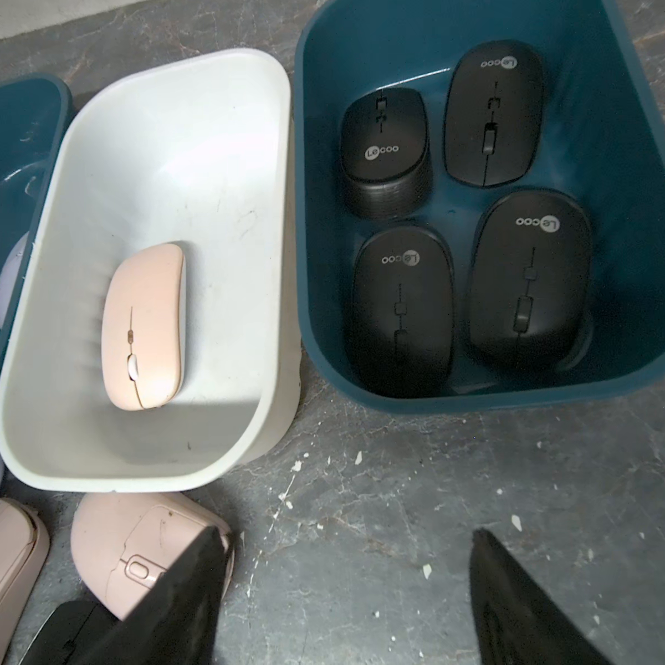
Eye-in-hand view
With pixel columns counted from the left edge, is the centre column minus the gripped black mouse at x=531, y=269's column negative or positive?
Answer: Negative
If a hook dragged the gripped black mouse horizontally until it reached the nearer side edge of the picture, would it move right or left?
Answer: Right
